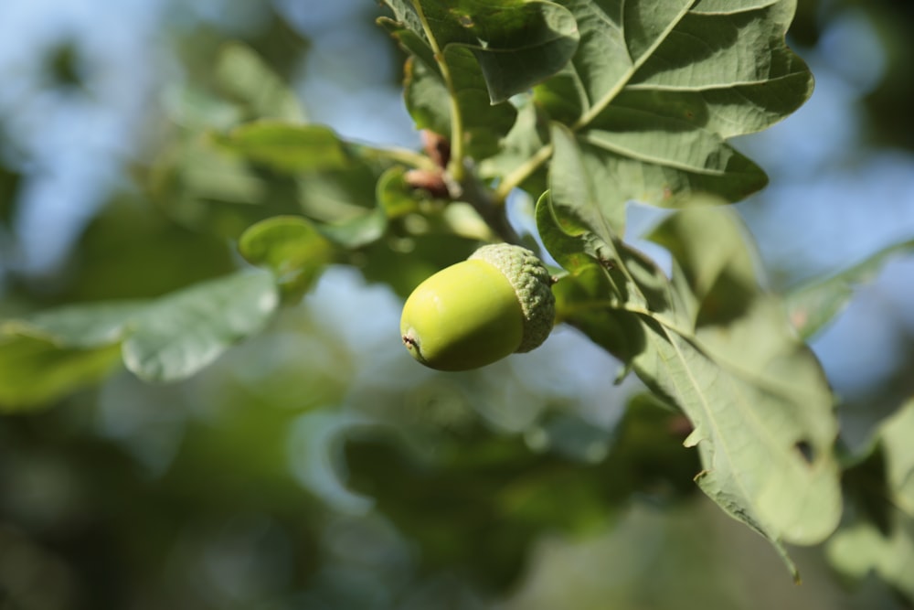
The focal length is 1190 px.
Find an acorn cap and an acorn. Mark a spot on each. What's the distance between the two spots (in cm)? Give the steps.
Acorn cap: pixel (525, 288), depth ≈ 18.4 cm
Acorn: pixel (479, 309), depth ≈ 17.9 cm
Difference in the image plane ≈ 0.8 cm
Depth difference = 18.4 − 17.9 = 0.5 cm
Total distance = √(difference in the image plane² + depth difference²) = √(0.8² + 0.5²) = 0.9 cm
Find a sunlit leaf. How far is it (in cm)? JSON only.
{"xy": [710, 361], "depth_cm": 19.1}
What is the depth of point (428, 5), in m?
0.186
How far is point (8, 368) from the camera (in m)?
0.271
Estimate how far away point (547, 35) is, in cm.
18.5
